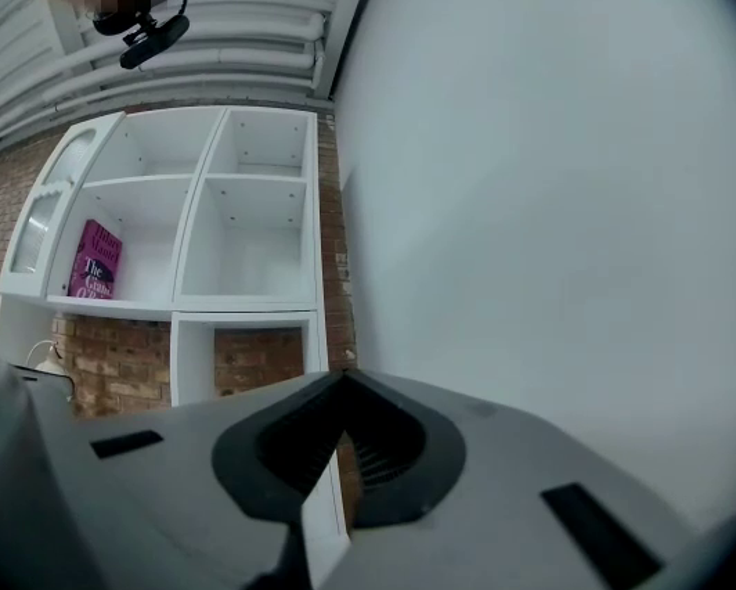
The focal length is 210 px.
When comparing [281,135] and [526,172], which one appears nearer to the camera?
[526,172]

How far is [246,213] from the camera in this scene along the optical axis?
0.546 metres

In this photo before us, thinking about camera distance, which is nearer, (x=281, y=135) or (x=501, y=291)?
(x=501, y=291)

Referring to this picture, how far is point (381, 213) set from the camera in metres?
0.550

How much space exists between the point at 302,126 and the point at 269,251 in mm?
459

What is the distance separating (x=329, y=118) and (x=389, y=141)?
0.918 metres

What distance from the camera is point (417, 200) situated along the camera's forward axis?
1.300ft

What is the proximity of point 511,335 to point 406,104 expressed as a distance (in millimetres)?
533

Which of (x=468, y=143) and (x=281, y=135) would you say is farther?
(x=281, y=135)

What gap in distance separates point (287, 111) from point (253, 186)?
13.29 inches

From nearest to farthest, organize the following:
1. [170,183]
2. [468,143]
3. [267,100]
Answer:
1. [468,143]
2. [170,183]
3. [267,100]

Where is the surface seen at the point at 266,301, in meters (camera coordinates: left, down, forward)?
(0.201, 0.015, 0.386)

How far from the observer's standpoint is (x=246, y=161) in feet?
2.116

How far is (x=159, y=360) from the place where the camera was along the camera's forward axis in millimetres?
493

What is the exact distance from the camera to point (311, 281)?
42.9 cm

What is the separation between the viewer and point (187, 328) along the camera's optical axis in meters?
0.349

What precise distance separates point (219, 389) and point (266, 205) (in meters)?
0.612

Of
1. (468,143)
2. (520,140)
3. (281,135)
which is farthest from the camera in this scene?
(281,135)

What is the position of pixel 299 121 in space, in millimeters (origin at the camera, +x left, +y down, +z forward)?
(222, -588, 541)

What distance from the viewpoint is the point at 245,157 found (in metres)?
0.622

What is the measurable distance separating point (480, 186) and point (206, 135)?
864mm

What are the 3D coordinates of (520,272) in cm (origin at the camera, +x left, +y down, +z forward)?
(-18.3, -2.3, 22.3)

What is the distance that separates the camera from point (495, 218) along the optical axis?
0.245 m
